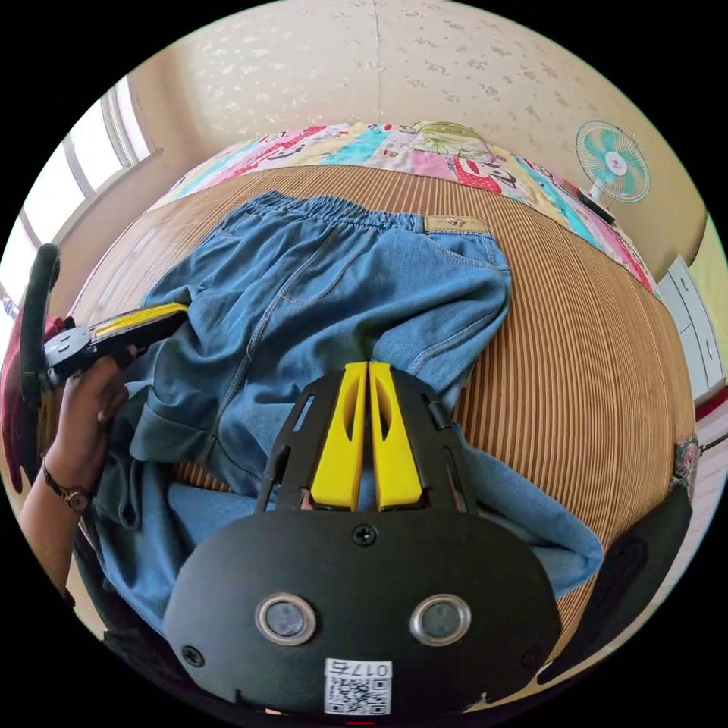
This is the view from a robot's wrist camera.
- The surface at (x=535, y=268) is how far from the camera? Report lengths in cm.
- 22.6 cm
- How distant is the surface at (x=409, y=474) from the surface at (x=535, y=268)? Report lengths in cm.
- 33.6 cm
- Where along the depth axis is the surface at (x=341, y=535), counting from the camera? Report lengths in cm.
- 4.3 cm
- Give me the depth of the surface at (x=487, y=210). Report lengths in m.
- 0.281 m
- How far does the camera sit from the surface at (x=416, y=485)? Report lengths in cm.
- 6.1 cm
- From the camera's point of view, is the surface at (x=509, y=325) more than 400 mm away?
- no
